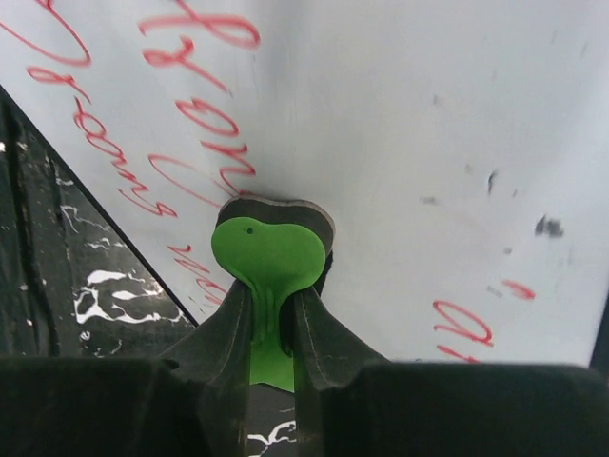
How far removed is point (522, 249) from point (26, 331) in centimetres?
31.8

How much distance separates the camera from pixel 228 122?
0.395 feet

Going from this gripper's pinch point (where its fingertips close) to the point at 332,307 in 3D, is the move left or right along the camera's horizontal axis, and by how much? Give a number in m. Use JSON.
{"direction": "right", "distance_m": 0.029}

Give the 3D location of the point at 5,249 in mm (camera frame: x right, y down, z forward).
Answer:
(-206, 15, 269)

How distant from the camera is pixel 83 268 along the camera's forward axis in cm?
27.6

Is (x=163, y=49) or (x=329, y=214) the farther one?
(x=329, y=214)

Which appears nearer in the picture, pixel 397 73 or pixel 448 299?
pixel 397 73

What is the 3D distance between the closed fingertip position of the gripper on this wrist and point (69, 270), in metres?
0.20

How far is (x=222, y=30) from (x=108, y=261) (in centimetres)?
22.3

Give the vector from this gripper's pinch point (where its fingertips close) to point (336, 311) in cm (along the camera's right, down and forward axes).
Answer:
(3.0, 1.7, 3.0)

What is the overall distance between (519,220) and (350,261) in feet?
0.19

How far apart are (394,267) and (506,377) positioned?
0.10 m

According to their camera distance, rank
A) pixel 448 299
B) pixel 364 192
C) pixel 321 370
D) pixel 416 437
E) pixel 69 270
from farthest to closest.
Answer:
pixel 69 270 > pixel 448 299 > pixel 364 192 > pixel 321 370 > pixel 416 437

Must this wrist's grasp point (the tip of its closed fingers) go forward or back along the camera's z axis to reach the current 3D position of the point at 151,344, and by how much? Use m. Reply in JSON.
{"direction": "forward", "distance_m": 0.147}

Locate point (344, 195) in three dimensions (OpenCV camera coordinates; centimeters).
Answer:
(1.2, -1.0, 12.3)

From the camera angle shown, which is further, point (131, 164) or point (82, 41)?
point (131, 164)

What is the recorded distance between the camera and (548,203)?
0.10m

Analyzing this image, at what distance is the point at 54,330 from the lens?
28.7 centimetres

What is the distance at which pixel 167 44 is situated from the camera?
109 millimetres

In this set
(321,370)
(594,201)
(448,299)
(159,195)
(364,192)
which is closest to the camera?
(321,370)

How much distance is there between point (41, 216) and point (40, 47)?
6.73 inches

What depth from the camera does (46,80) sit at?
0.14 m

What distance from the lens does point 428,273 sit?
0.13 m

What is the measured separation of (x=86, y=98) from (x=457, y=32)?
0.399 ft

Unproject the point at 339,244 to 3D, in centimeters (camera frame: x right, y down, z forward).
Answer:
(1.2, 0.5, 14.2)

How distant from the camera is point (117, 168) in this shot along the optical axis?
16.3 centimetres

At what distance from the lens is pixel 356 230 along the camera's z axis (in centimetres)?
13.3
